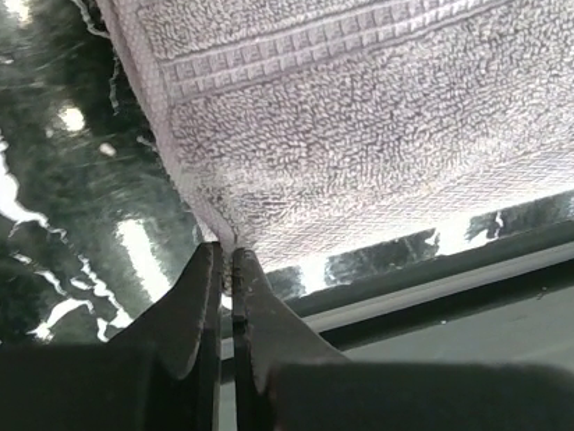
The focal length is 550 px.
> How far left or right of the fingertips is the grey cloth @ column 375, row 45 in cm? A rough figure will do.
right 4 centimeters
> How much farther forward along the tool axis is the grey cloth @ column 375, row 45 than the fingertips in cm? A rough figure will do.
approx. 3 centimeters
